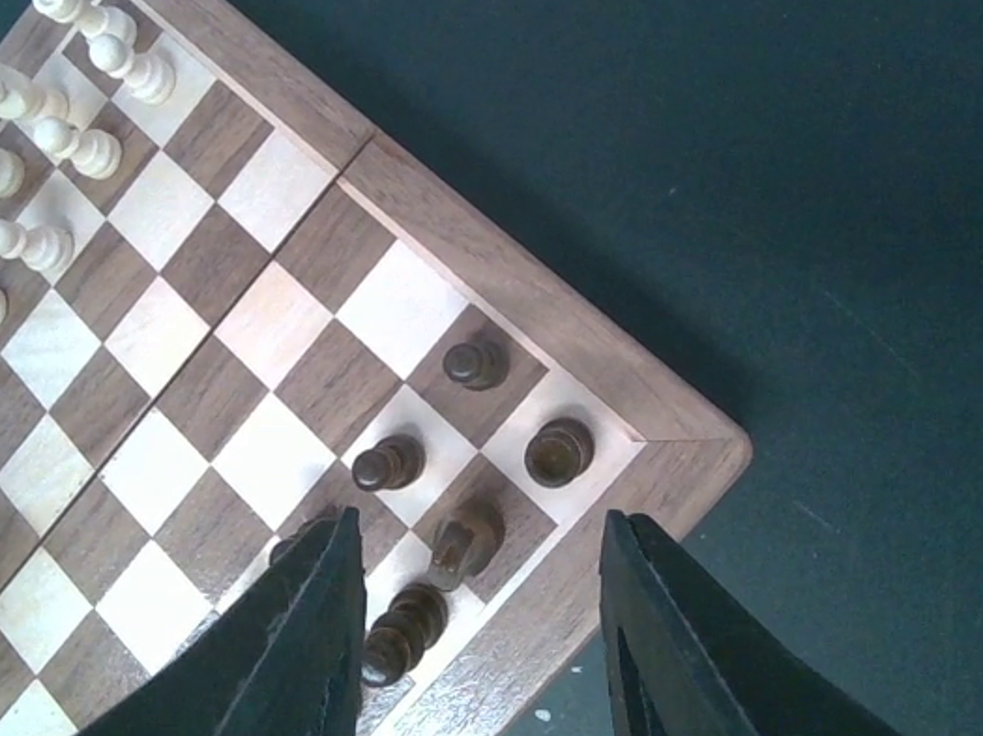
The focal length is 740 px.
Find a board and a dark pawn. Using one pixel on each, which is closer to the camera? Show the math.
Board: at (175, 399), depth ≈ 23.3 cm
Dark pawn: at (407, 630), depth ≈ 18.6 cm
Depths: 18.6 < 23.3
Answer: dark pawn
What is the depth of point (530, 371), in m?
0.208
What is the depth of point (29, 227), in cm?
25.5
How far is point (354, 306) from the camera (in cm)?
22.2
